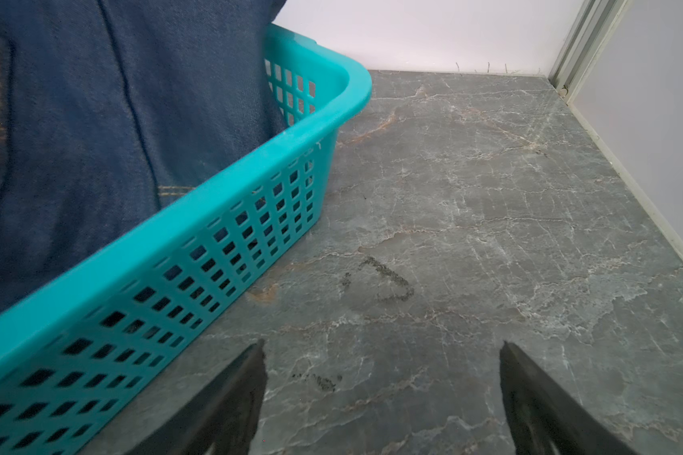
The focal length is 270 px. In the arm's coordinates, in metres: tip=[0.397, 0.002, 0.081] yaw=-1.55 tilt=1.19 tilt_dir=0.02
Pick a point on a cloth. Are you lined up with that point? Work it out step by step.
Cloth: pixel (132, 97)
Spot straight below the gripper: (376, 396)
Gap right in the picture ≈ -0.121 m
Gap up in the picture ≈ 0.102 m
Picture right, in the arm's axes = (cos(yaw), sin(yaw)) = (cos(-1.55), sin(-1.55)) = (0.021, -1.000)
Picture up, in the arm's axes = (-sin(yaw), cos(yaw)) = (1.000, 0.021)
Move = gap right × picture right + gap up × picture up = -0.121 × (0.021, -1.000) + 0.102 × (1.000, 0.021) = (0.099, 0.123) m
New position = tip + move = (0.397, 0.002) + (0.099, 0.123) = (0.496, 0.125) m
Length of the move = √(0.099² + 0.123²) = 0.158 m
Lined up (within 0.02 m)? 0.158 ≥ 0.02, so no
